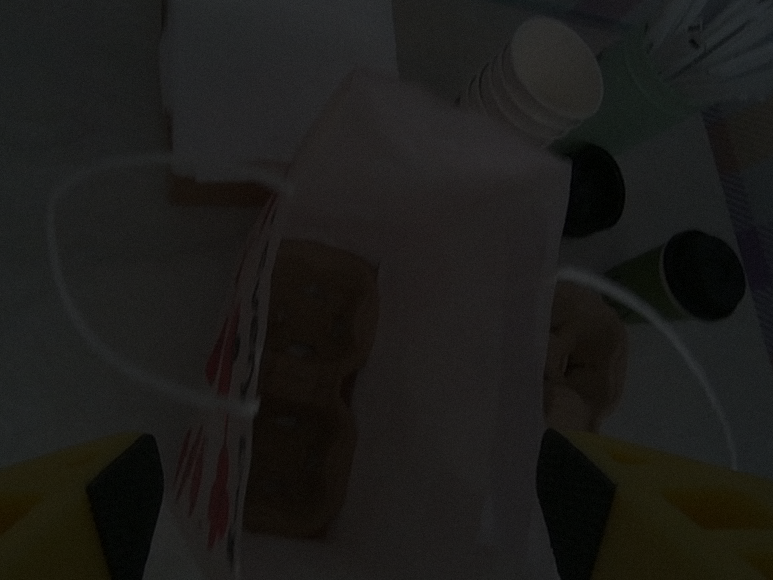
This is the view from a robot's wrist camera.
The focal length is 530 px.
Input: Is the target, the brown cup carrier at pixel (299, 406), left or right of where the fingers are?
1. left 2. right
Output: 1
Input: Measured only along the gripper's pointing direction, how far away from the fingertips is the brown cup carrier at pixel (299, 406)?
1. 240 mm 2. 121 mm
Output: 1
